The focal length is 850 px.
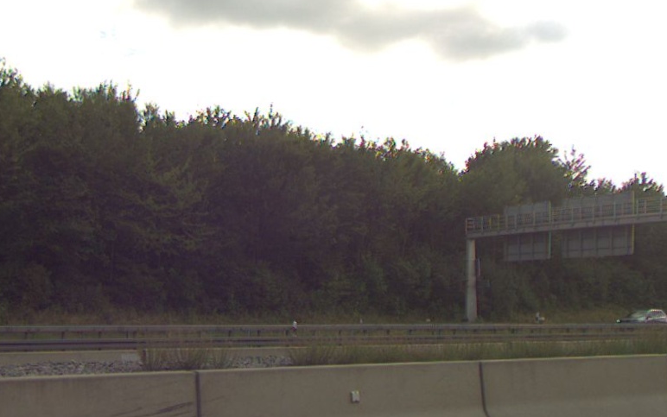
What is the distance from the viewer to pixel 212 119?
66.8 metres

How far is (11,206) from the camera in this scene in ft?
155

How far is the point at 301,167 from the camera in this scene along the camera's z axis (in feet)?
205

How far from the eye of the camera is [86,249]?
50246 mm

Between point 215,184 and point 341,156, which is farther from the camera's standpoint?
point 341,156

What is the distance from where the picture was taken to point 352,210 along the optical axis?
216ft

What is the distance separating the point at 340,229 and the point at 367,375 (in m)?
60.1

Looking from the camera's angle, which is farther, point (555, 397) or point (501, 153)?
point (501, 153)

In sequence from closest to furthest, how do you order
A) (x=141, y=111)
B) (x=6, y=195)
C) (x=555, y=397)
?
(x=555, y=397) → (x=6, y=195) → (x=141, y=111)

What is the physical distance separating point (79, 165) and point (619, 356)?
43960mm

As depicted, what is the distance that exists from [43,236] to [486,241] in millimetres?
46123

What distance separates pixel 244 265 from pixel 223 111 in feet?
44.6

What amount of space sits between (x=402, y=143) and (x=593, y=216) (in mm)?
23653

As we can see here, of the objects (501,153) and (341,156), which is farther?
(501,153)

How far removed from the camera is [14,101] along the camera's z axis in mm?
48231

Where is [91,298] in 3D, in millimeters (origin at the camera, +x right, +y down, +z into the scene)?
(-14870, 5261, 50768)

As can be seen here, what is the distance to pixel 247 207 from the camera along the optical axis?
2461 inches

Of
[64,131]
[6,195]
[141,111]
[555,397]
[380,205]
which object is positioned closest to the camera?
[555,397]

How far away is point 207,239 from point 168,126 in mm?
9773

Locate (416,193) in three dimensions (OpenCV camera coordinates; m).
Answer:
(6.85, -1.13, 76.93)

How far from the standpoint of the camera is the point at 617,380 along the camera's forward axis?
1080 cm

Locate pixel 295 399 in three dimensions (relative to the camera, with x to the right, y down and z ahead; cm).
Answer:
(-33, 165, 764)

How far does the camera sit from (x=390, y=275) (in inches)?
2674
